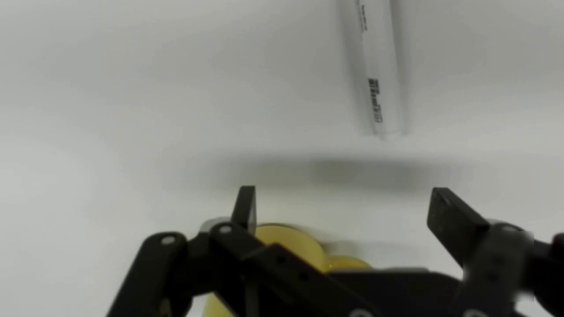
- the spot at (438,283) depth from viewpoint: 9.1 centimeters.
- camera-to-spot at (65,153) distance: 21.6 centimeters.
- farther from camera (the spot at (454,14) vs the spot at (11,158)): The spot at (11,158).
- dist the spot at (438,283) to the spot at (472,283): 1.2 centimeters.
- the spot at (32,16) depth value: 17.1 centimeters.
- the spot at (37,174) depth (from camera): 22.6 centimeters.
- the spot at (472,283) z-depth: 8.1 centimeters.
